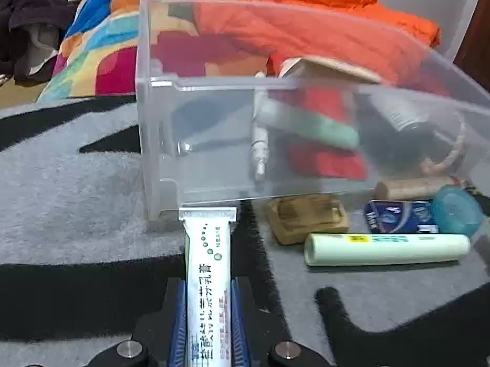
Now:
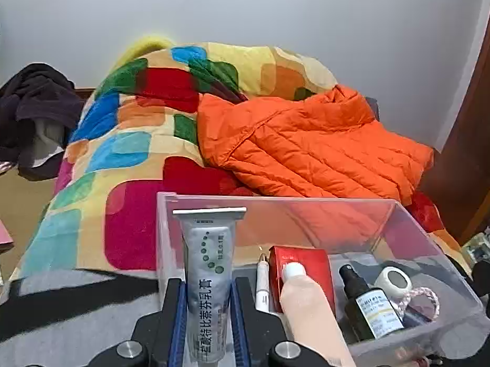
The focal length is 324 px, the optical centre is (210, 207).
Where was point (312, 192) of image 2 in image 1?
[313, 51]
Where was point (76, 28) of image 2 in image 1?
out of view
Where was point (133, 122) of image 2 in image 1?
[126, 9]
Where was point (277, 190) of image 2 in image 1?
[277, 48]
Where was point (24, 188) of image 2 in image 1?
[21, 93]
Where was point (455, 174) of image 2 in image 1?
hidden
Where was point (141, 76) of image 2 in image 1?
out of view
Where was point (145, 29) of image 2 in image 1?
out of view
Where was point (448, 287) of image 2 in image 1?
[468, 102]
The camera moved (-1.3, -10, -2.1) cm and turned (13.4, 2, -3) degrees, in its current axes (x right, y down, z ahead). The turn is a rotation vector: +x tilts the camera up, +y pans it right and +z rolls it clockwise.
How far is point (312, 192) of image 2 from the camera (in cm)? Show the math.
Match in image 1: (313, 51)
Lens distortion: too large to triangulate
Depth ≈ 52.1 cm
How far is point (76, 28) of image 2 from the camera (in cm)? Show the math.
Match in image 1: out of view, so can't triangulate
Depth ≈ 135.3 cm
